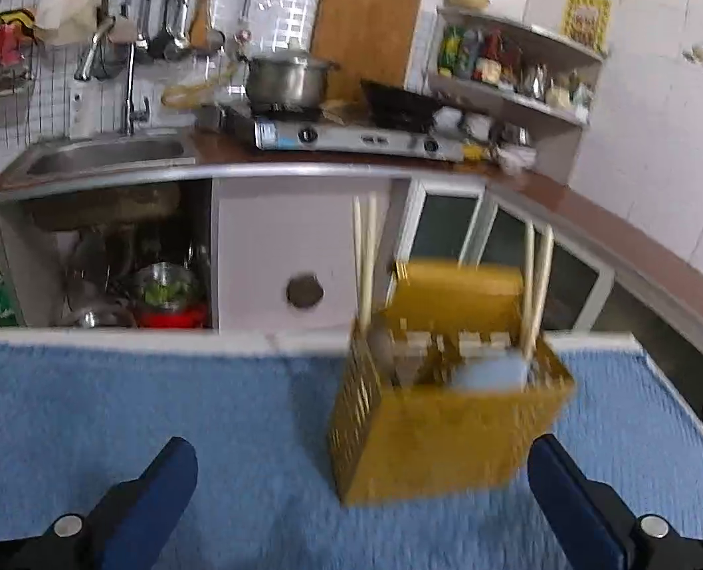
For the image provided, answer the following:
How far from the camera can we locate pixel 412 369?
30.5 centimetres

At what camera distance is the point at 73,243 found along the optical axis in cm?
129.7

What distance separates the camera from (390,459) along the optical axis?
0.817 feet

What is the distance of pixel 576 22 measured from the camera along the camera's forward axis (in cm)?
139.3

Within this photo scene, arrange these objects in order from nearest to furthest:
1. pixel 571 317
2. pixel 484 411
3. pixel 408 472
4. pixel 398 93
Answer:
pixel 484 411 < pixel 408 472 < pixel 571 317 < pixel 398 93

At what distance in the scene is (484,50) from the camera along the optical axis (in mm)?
1446

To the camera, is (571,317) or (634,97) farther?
(634,97)

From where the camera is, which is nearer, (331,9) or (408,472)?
(408,472)

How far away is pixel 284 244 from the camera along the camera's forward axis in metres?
1.178

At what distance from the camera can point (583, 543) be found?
69mm

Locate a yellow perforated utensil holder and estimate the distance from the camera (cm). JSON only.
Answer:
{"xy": [446, 435], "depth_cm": 24.6}

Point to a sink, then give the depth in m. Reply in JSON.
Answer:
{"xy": [107, 153], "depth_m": 0.949}

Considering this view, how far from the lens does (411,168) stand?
1.173 meters

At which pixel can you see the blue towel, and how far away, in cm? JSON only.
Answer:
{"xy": [94, 409], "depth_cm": 29.7}

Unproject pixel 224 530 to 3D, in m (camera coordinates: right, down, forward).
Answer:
(-0.090, 0.169, 0.239)

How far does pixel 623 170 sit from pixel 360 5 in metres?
1.226

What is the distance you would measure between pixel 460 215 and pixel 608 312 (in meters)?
0.596

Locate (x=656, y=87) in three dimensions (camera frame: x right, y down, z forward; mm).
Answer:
(1188, -829, 1150)

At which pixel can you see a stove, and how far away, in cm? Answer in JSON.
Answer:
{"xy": [347, 133], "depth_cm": 109.6}

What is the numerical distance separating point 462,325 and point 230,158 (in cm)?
85.7

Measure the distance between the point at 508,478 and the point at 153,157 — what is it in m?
1.031
